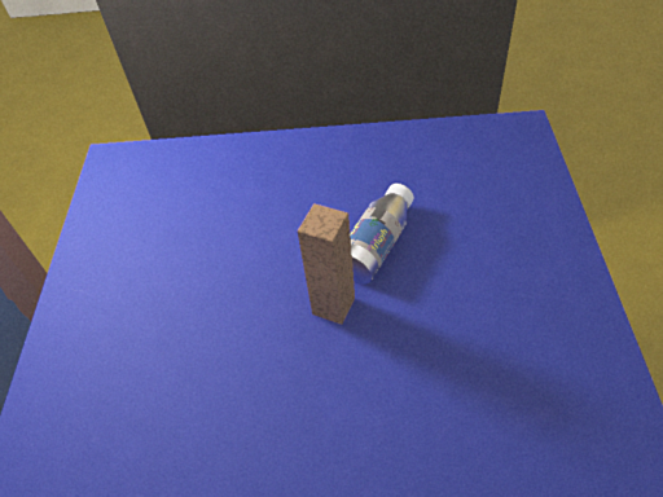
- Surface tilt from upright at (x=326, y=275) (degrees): 0°
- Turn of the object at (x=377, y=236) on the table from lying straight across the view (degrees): 61°
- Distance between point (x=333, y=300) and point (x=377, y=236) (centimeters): 8.8cm
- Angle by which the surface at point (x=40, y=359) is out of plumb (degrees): 90°
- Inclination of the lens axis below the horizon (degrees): 51°
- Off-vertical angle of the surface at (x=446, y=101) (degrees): 0°
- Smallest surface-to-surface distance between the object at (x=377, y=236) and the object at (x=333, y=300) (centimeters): 1.7cm
